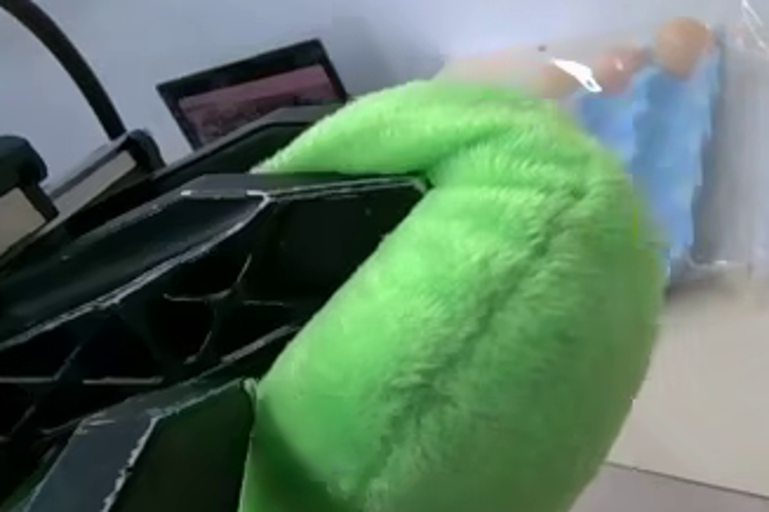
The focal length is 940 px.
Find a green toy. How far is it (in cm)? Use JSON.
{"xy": [443, 409], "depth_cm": 9.6}
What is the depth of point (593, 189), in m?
0.10
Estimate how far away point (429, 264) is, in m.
0.10
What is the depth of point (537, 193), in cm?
9.9
